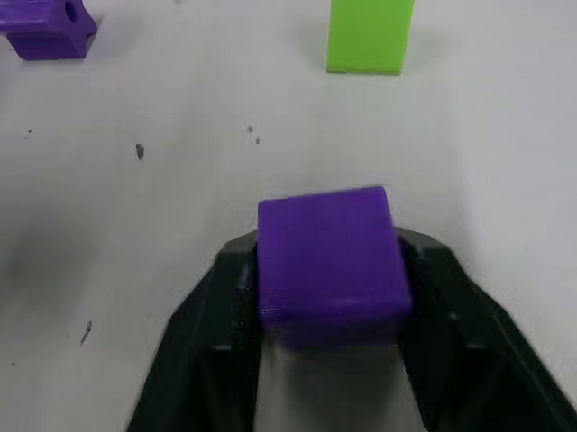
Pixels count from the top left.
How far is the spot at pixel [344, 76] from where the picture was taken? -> From the viewpoint of this photo, the spot at pixel [344, 76] is 13.8 centimeters away.
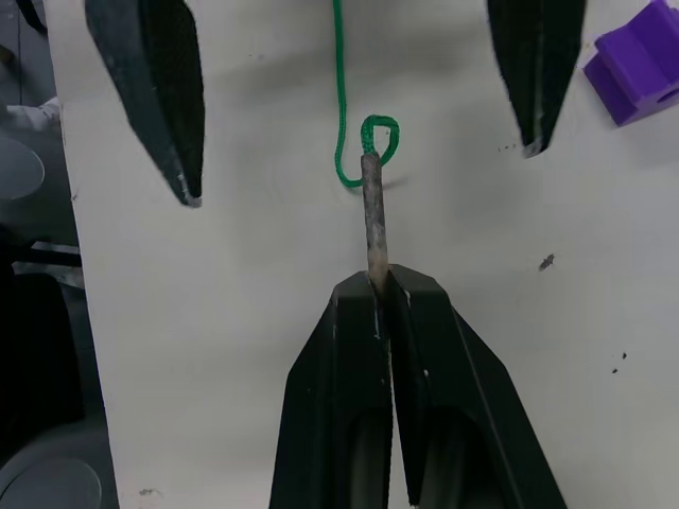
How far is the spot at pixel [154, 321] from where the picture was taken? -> From the viewpoint of this photo, the spot at pixel [154, 321] is 14.8 centimeters away.
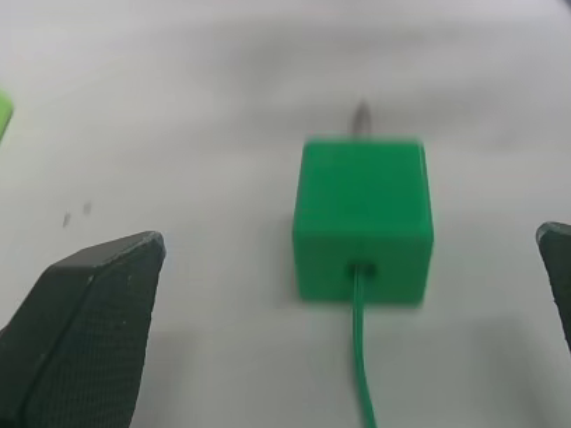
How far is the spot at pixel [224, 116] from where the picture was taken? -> From the viewpoint of this photo, the spot at pixel [224, 116] is 17.8 centimeters away.
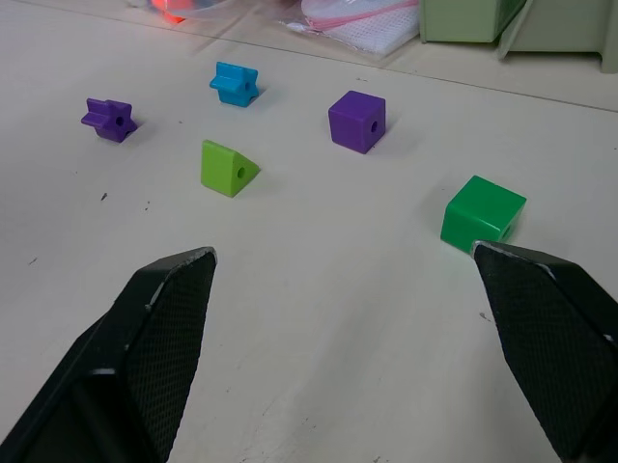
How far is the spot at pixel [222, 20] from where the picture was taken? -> From the viewpoint of this photo, the spot at pixel [222, 20] is 46.8 centimeters away.
